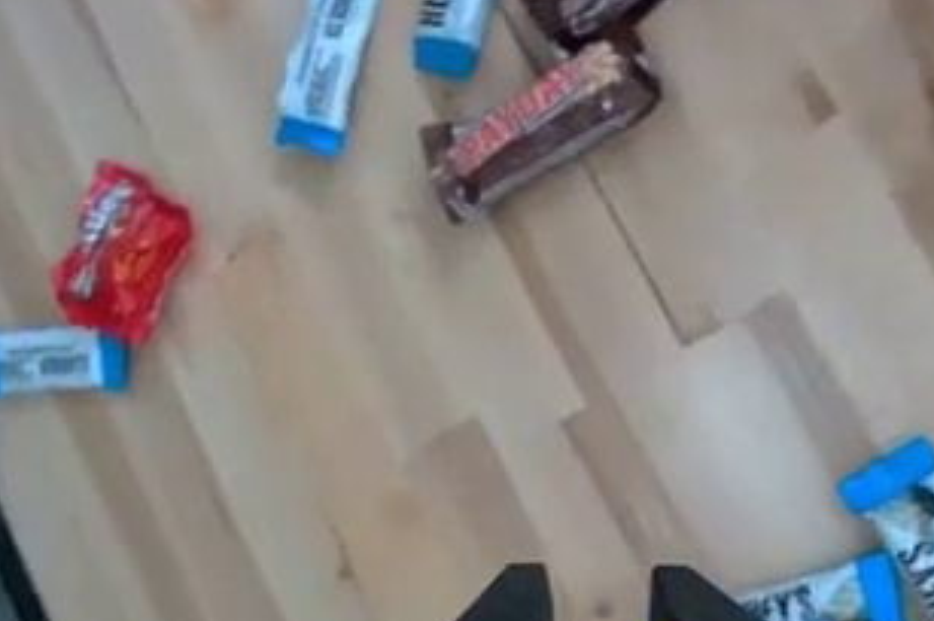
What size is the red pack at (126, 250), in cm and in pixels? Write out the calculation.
Real span ≈ 7.1 cm
Edges: (94, 328), (153, 187)
Apparent span = √((153 - 94)² + (328 - 187)²) = 153 px
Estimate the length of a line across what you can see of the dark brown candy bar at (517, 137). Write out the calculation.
Real span ≈ 9.6 cm
Edges: (430, 181), (653, 70)
Apparent span = √((653 - 430)² + (181 - 70)²) = 249 px
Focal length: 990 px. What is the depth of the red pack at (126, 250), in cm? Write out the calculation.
Depth = focal length · real span / apparent span = 990 · 7.1 / 153 = 45.9 cm
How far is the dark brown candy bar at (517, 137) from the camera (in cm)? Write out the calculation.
Depth = focal length · real span / apparent span = 990 · 9.6 / 249 = 38.2 cm
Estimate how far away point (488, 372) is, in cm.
40.7
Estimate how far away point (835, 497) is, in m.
0.355
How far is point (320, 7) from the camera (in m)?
0.412
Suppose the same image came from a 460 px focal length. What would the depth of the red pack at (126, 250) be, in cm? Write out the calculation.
Depth = focal length · real span / apparent span = 460 · 7.1 / 153 = 21.3 cm
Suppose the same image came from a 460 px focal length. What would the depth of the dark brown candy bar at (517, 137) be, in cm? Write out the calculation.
Depth = focal length · real span / apparent span = 460 · 9.6 / 249 = 17.7 cm
